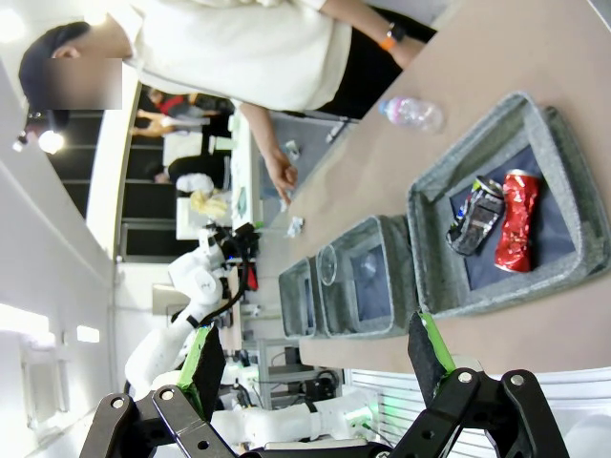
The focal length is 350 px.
### Guess how far the spot at pixel 425,295 is from the lens. Give it in metres.
0.50

### What's the depth to the spot at pixel 173,239, in metres?
6.42

### I want to know how far the spot at pixel 173,239 is from the spot at pixel 218,56. Give it in metres.
6.17

### Guess how far the spot at pixel 280,396 is from the lens. Give it in metres.
2.48

### Estimate depth: the spot at pixel 200,262. Give it in metres.
1.03

### 4.2 m: is the spot at pixel 169,191 farther than that from the camera? Write 1 for yes and 0 for no.
1

